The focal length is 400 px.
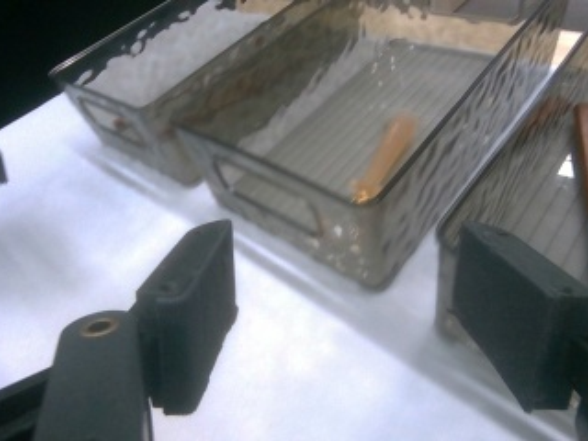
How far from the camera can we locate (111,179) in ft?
1.177

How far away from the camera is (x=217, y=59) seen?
0.965ft

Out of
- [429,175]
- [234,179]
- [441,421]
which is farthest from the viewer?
[234,179]

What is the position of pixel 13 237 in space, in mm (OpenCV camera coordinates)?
(-232, 15, 336)

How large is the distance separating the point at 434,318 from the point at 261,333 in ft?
0.312

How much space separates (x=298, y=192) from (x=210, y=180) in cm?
9.9

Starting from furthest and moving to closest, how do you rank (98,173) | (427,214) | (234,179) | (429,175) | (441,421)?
(98,173) → (234,179) → (427,214) → (429,175) → (441,421)

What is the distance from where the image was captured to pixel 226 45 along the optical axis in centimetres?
47.6

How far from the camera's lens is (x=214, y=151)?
0.766ft

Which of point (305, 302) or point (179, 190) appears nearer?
point (305, 302)

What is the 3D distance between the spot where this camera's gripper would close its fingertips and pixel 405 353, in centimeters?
11.5

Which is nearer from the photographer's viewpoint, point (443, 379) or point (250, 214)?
point (443, 379)

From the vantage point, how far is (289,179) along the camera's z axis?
0.193 m

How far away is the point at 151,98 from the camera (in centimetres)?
42.8

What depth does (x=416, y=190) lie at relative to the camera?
198 mm

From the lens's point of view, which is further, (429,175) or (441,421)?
(429,175)

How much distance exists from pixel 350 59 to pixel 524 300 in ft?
1.088

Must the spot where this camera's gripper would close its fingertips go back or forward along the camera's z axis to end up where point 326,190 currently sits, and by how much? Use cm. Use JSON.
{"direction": "forward", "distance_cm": 6.9}

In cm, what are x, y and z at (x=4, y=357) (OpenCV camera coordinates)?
(-18.5, 8.8, 25.9)

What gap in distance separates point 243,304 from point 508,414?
0.487 feet

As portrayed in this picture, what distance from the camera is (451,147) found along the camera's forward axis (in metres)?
0.212

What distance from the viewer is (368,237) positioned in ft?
0.623

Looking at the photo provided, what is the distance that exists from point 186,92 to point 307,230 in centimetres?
13.8

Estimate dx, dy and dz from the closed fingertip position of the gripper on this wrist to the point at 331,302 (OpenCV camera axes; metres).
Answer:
(0.009, 0.038, 0.117)

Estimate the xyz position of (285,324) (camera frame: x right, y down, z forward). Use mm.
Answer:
(-5, 59, 228)

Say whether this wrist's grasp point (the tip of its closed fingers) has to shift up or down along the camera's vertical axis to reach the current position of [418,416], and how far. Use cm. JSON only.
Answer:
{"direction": "down", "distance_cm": 8.2}

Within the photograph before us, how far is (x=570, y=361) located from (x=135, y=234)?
11.48 inches
